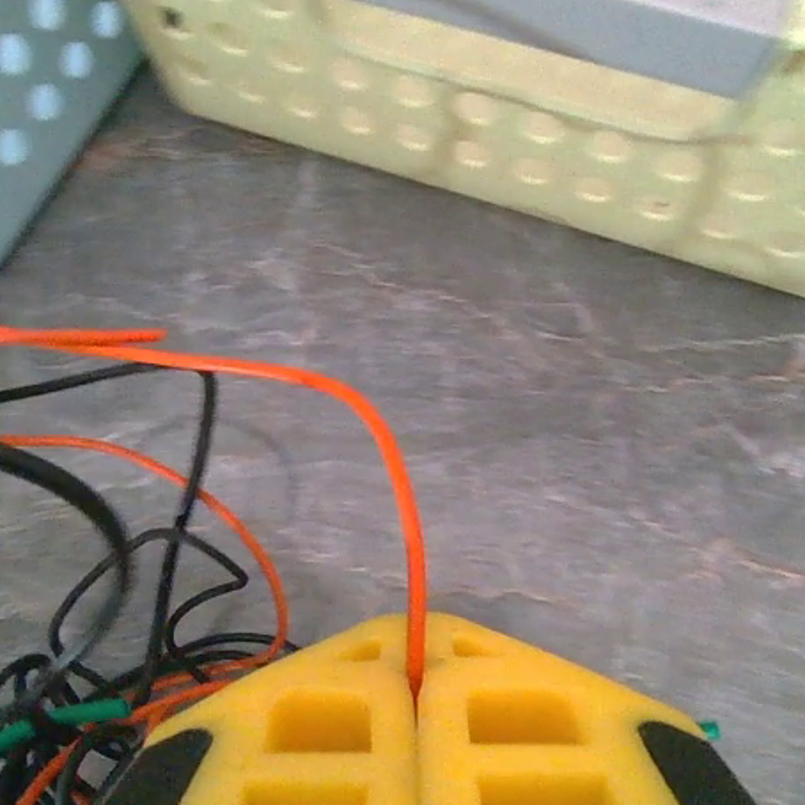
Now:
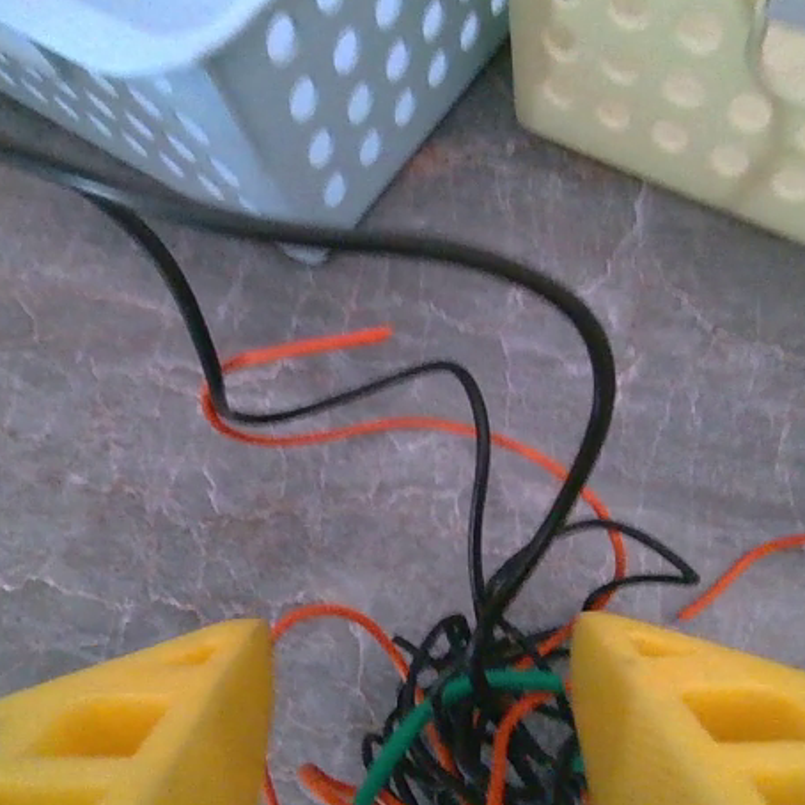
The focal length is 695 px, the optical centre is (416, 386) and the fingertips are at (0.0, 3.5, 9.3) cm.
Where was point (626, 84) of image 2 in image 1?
[243, 57]
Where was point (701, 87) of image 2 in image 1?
[302, 54]
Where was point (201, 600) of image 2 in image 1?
out of view
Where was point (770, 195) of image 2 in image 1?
[403, 150]
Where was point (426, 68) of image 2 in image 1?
[59, 60]
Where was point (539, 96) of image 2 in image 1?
[179, 76]
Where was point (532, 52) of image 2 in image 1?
[153, 32]
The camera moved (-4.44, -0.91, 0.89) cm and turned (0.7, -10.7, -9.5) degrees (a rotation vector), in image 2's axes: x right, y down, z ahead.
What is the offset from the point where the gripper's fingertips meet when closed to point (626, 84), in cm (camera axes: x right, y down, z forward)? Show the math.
In image 1: (243, 57)
Lens distortion: small
Corrected for the turn = (243, 57) rotated by (-0.7, 10.7, 9.5) degrees = (430, 61)
Shift in x = 430 − 626 = -196 px
Pixels from centre = 430 − 416 = 14 px
Depth = (focal length × move right − pixels from centre × move ahead) / shift = (695 × (-4.44) − 14 × 0.89) / (-196) = (-3085.8 − 12.46) / (-196) = -3098.26 / (-196) = 15.8 cm
Right of the camera = (x − centre x) × depth / focal length = (626 − 416) × 15.8 / 695 = 4.8 cm
Down from the camera = (y − centre y) × depth / focal length = (84 − 386) × 15.8 / 695 = -6.9 cm
Offset = (right, down, depth) − fingertips = (4.8, -6.9, 15.8) − (0.0, 3.5, 9.3) = (4.8, -10.4, 6.5) cm
Between the fingers? no
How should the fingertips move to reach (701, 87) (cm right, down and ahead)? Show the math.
In image 1: (302, 54)
Lens distortion: small
Corrected for the turn = (302, 54) rotated by (-0.7, 10.7, 9.5) degrees = (487, 63)
Shift in x = 487 − 701 = -214 px
Pixels from centre = 487 − 416 = 71 px
Depth = (focal length × move right − pixels from centre × move ahead) / shift = (695 × (-4.44) − 71 × 0.89) / (-214) = (-3085.8 − 63.19) / (-214) = -3148.99 / (-214) = 14.7 cm
Right of the camera = (x − centre x) × depth / focal length = (701 − 416) × 14.7 / 695 = 6.0 cm
Down from the camera = (y − centre y) × depth / focal length = (87 − 386) × 14.7 / 695 = -6.3 cm
Offset = (right, down, depth) − fingertips = (6.0, -6.3, 14.7) − (0.0, 3.5, 9.3) = (6.0, -9.8, 5.4) cm
Between the fingers? no
